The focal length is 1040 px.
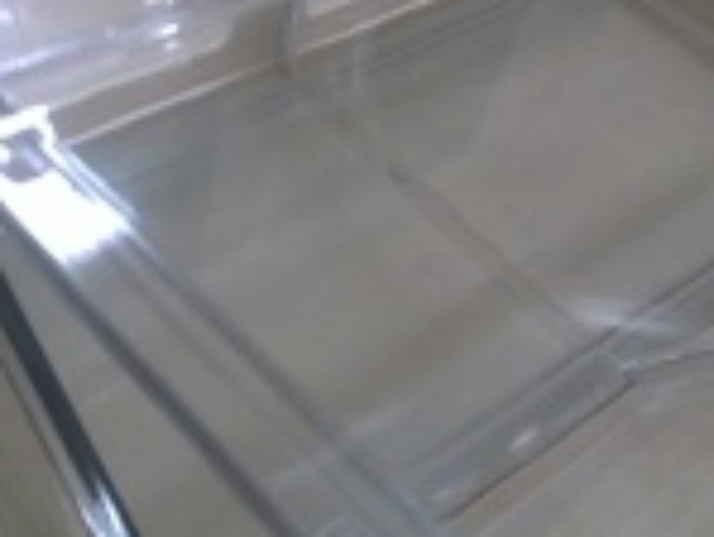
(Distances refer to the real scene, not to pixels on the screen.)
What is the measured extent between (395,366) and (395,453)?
0.067ft

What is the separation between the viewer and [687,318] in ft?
0.789

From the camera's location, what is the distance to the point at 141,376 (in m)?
0.198

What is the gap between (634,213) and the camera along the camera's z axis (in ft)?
0.856

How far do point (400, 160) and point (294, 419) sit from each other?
8.3cm

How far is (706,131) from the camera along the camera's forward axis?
0.289 metres

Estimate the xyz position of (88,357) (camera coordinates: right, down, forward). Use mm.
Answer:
(-54, 18, 205)

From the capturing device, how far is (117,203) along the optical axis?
0.232 m

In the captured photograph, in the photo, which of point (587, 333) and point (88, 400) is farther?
point (587, 333)

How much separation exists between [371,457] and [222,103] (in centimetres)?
10.5

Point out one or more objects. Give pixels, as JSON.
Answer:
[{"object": "clear drawer wall", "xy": [198, 438]}]

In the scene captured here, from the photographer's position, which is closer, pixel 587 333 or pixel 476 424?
pixel 476 424

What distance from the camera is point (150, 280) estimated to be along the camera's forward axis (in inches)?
8.61

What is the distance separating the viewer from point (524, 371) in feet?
0.728

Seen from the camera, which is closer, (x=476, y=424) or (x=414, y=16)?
(x=476, y=424)

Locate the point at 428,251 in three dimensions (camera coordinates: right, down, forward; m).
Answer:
(0.016, -0.004, 0.240)

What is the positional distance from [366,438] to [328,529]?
2.1cm

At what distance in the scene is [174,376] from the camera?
8.05 inches
